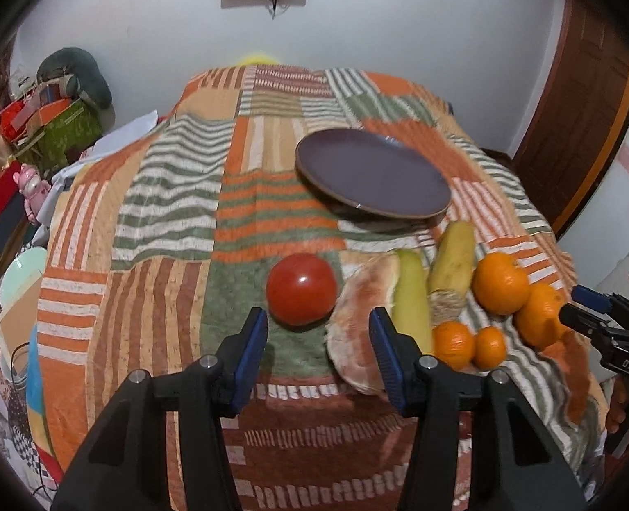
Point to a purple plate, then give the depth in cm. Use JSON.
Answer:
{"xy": [371, 175], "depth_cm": 29.1}

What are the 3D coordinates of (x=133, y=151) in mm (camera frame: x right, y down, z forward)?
(-255, -143, 264)

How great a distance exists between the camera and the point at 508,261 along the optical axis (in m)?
0.181

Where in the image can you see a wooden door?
(584, 121)

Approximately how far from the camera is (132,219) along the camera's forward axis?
0.211 meters

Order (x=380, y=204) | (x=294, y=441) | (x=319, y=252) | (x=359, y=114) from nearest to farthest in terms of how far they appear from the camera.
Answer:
(x=294, y=441) → (x=319, y=252) → (x=380, y=204) → (x=359, y=114)

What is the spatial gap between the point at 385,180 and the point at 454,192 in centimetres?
10.2

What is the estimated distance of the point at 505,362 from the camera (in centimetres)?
15.5

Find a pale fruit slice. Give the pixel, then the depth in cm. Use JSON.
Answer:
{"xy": [359, 316], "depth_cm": 15.2}

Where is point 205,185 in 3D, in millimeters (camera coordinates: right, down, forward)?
(-118, -75, 247)

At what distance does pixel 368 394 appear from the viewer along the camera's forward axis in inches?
4.44

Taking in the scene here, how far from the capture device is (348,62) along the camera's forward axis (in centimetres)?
106.2

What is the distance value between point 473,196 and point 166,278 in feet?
1.235

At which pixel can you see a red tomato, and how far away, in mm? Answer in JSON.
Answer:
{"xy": [300, 288], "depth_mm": 156}

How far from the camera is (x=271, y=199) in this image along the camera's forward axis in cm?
24.2

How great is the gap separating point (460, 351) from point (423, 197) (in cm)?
18.8

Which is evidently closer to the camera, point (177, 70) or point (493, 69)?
point (177, 70)

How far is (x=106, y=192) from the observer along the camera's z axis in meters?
0.209

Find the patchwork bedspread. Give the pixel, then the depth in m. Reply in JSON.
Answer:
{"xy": [175, 215], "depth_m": 0.222}

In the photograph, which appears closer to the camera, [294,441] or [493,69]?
[294,441]

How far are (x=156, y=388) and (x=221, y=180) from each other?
0.236 meters

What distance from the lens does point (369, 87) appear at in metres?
0.484
